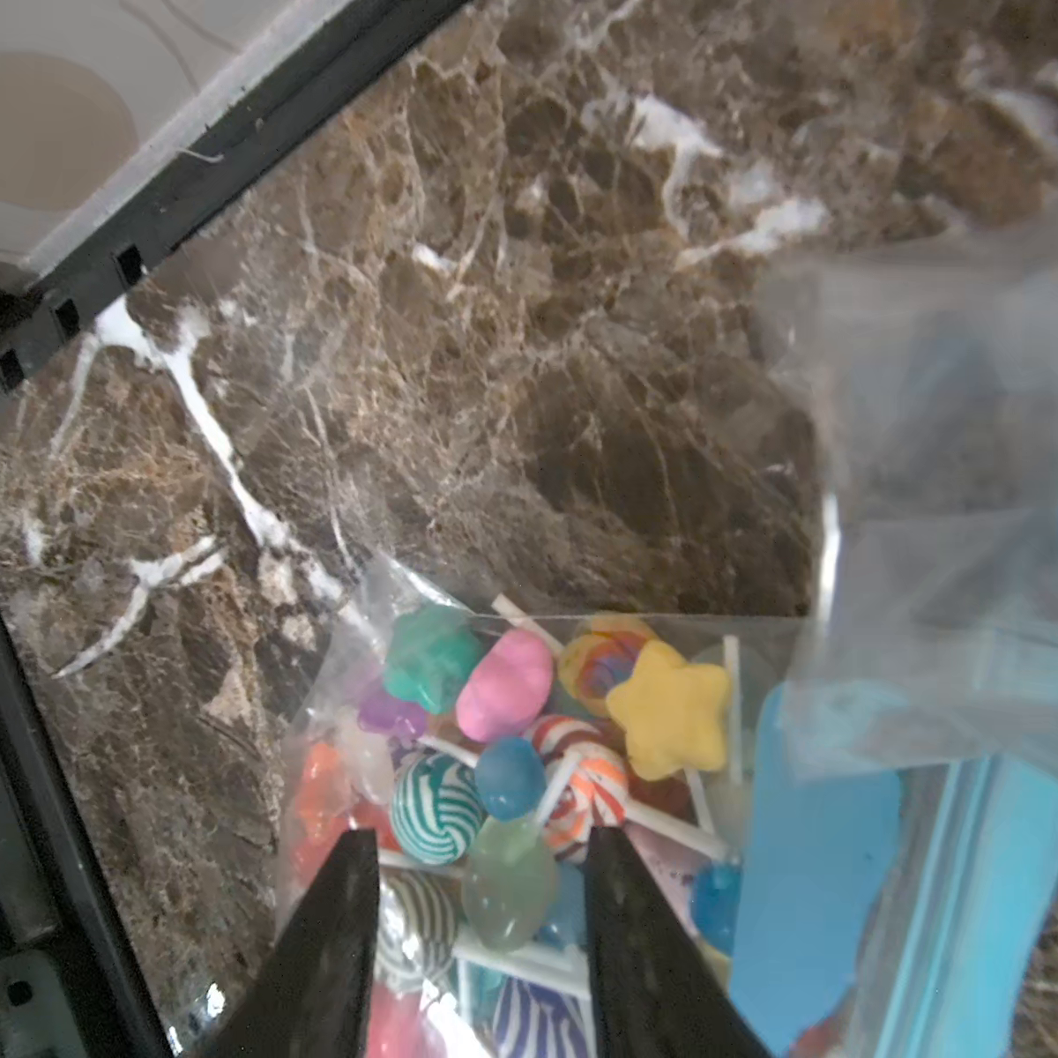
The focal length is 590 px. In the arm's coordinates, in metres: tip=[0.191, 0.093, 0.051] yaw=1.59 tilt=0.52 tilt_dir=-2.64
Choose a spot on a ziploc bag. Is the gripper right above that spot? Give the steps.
Ziploc bag: at (372, 642)
Spot straight below the gripper: (504, 807)
Offset right in the picture ≈ -0.036 m
Offset up in the picture ≈ 0.026 m
Picture right, in the arm's axes = (cos(yaw), sin(yaw)) = (cos(1.59), sin(1.59)) = (-0.019, 1.000)
Picture up, in the arm's axes = (-sin(yaw), cos(yaw)) = (-1.000, -0.019)
Move = offset right * picture right + offset up * picture up = -0.036 * (-0.019, 1.000) + 0.026 * (-1.000, -0.019) = (-0.025, -0.036) m
Goal = tip + move = (0.191, 0.093) + (-0.025, -0.036) = (0.166, 0.057) m
Length of the move = sqrt((-0.025)^2 + (-0.036)^2) = 0.044 m
Lined up (within 0.02 m)? 0.044 >= 0.02, so no
